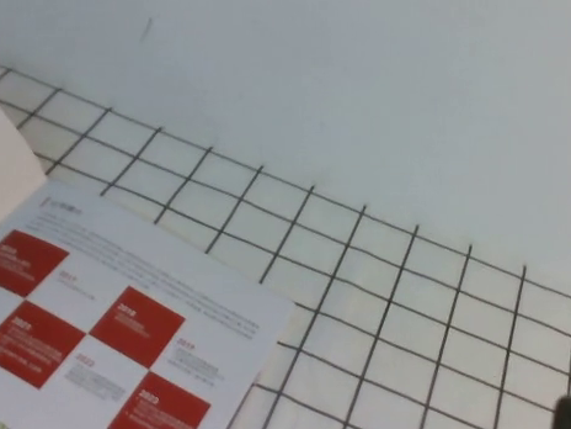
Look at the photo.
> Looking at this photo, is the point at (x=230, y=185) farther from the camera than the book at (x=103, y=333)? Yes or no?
yes
